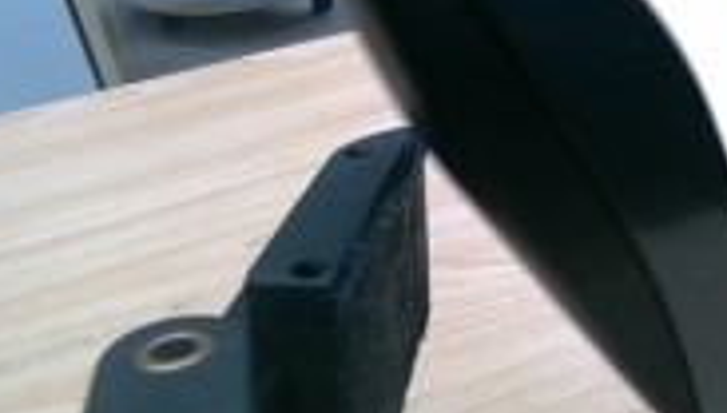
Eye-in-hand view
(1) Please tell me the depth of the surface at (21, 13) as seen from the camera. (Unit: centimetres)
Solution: About 136.2 cm from the camera.
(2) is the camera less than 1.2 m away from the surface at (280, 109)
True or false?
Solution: true
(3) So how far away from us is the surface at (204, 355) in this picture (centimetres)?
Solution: 7.1 cm, roughly.
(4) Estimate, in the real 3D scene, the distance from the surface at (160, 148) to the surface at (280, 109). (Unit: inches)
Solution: About 2.5 in.
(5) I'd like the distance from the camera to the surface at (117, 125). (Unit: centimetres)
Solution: Estimated at 48.7 cm.
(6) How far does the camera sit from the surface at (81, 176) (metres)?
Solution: Looks like 0.451 m.
